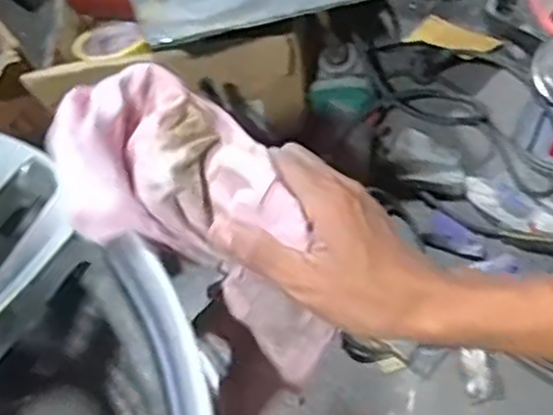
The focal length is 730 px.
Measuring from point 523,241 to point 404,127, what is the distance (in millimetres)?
187

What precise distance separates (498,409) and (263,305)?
376mm

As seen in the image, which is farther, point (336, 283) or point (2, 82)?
point (2, 82)

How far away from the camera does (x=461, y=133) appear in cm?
84.1

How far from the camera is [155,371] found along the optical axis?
0.41 m

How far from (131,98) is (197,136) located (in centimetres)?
4.2

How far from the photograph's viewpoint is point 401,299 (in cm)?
39.1

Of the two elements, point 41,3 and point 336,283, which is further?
point 41,3

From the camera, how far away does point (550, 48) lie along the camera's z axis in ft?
2.47

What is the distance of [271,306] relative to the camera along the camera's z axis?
45.4cm

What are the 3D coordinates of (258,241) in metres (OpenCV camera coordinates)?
(-0.010, 0.019, 0.412)

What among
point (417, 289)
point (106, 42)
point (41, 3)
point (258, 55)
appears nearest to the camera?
point (417, 289)

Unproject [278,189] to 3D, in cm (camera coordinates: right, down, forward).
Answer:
(0.1, -1.0, 41.1)

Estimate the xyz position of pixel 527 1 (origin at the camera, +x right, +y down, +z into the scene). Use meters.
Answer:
(0.292, -0.240, 0.841)

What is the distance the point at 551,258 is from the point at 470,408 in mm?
181

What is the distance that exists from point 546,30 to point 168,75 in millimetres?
561

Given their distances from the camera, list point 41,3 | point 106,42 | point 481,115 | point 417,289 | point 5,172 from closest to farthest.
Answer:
point 417,289 → point 5,172 → point 481,115 → point 106,42 → point 41,3

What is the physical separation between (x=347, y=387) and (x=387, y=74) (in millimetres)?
386

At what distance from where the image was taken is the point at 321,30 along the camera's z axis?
2.513 ft

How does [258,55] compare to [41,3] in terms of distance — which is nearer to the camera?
[258,55]

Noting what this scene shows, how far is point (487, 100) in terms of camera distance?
0.85 metres

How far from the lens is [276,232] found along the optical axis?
420 mm

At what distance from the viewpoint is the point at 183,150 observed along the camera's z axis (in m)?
0.41
